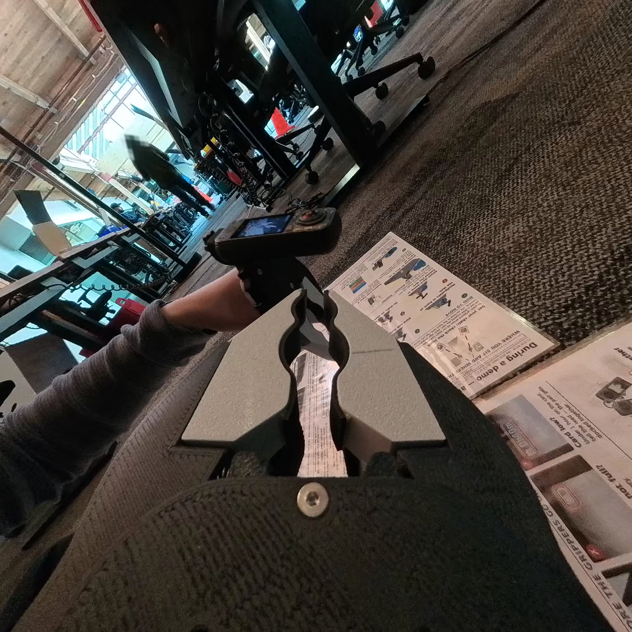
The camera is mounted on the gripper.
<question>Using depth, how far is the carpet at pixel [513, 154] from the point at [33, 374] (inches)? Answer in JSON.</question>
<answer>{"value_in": 112.1}</answer>
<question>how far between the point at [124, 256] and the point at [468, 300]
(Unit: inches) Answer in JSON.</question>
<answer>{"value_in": 147.2}</answer>
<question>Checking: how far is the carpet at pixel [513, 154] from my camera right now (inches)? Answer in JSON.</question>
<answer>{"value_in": 20.4}</answer>
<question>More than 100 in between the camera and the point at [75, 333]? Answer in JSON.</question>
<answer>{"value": false}</answer>
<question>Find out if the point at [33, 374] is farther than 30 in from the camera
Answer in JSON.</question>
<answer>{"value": true}</answer>
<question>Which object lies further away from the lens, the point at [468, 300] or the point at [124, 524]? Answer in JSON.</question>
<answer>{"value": "point at [468, 300]"}</answer>
